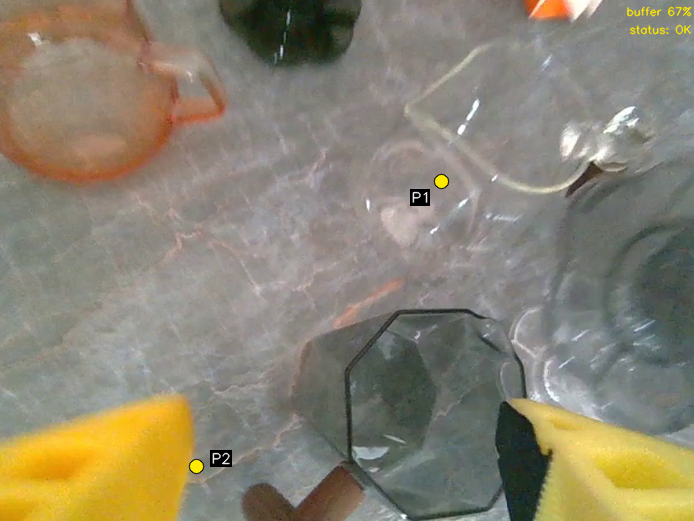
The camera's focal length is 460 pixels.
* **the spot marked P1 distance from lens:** 31.8 centimetres.
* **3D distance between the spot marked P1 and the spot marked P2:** 23.1 centimetres.
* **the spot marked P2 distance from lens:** 24.0 centimetres.
